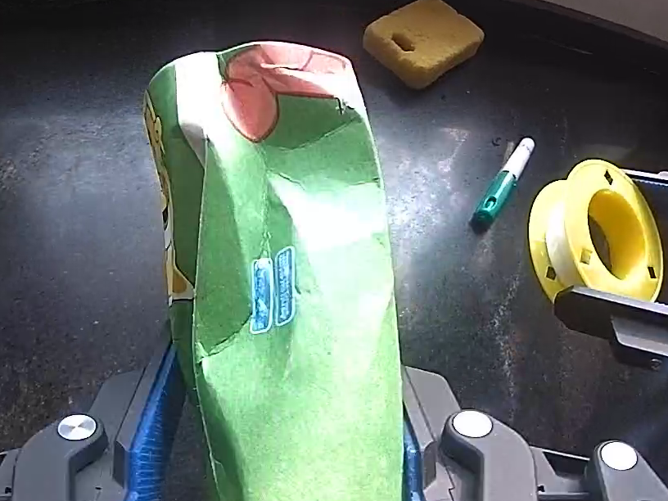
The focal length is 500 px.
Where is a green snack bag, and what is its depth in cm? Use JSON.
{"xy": [259, 134], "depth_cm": 10.0}
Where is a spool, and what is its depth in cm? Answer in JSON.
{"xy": [596, 194], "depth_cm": 15.0}
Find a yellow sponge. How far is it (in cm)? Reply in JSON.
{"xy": [423, 38], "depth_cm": 37.3}
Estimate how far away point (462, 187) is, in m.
0.331
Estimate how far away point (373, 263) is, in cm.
8.8
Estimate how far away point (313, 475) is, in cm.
7.0
